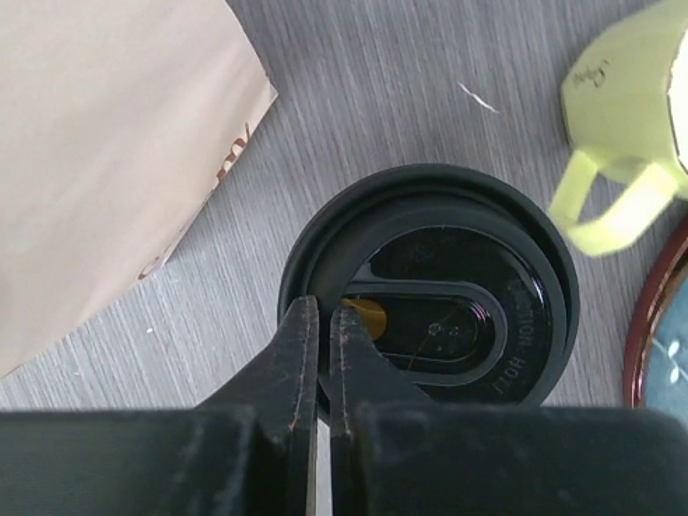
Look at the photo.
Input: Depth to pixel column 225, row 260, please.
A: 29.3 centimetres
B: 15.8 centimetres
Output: A
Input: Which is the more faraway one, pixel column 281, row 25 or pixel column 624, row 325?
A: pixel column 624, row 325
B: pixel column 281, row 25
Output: A
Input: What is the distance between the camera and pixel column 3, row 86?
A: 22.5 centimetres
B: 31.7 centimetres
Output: A
